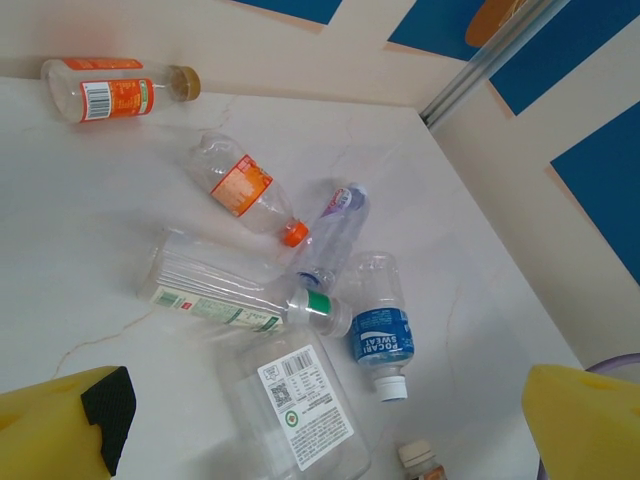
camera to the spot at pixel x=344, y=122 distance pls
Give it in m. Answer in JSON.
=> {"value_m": 0.665}
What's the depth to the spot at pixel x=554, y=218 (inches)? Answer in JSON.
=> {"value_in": 28.7}
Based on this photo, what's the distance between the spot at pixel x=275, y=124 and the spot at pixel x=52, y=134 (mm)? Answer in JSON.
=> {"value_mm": 278}
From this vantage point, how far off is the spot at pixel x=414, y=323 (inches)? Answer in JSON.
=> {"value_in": 20.2}
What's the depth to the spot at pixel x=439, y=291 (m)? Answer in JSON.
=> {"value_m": 0.571}
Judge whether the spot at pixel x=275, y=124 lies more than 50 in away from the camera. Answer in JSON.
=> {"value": false}
